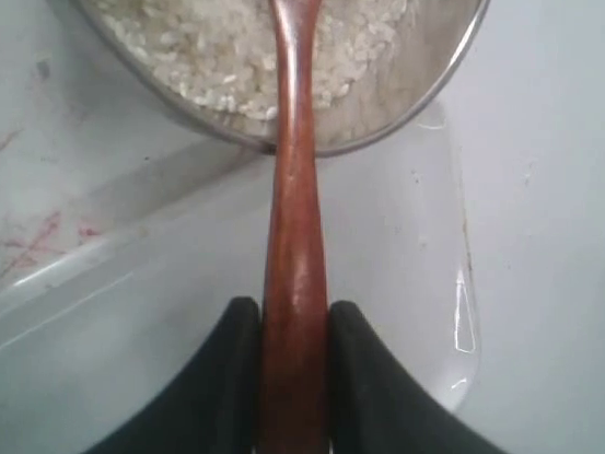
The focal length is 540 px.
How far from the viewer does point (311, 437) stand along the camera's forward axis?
0.343 ft

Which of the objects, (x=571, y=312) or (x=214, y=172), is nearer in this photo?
(x=214, y=172)

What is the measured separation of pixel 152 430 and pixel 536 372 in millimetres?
378

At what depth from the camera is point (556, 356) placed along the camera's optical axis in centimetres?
40.7

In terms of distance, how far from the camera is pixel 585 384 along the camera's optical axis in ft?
1.49

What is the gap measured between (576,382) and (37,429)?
0.41m

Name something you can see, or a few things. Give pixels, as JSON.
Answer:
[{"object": "clear plastic tray", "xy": [391, 302]}]

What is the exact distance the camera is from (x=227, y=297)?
0.21 meters

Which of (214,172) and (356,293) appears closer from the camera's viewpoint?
(214,172)

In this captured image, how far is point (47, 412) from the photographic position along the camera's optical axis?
174 millimetres

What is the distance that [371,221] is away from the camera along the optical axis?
250 millimetres

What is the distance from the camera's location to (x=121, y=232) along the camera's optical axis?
176 mm

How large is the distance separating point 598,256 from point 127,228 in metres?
0.38

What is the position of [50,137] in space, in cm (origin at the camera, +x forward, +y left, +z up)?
(15.6, 7.3, 2.6)

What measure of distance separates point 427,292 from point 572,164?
6.19 inches

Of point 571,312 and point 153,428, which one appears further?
point 571,312

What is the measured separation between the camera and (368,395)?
0.08 metres

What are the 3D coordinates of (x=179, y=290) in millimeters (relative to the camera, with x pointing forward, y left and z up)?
(194, 44, -23)
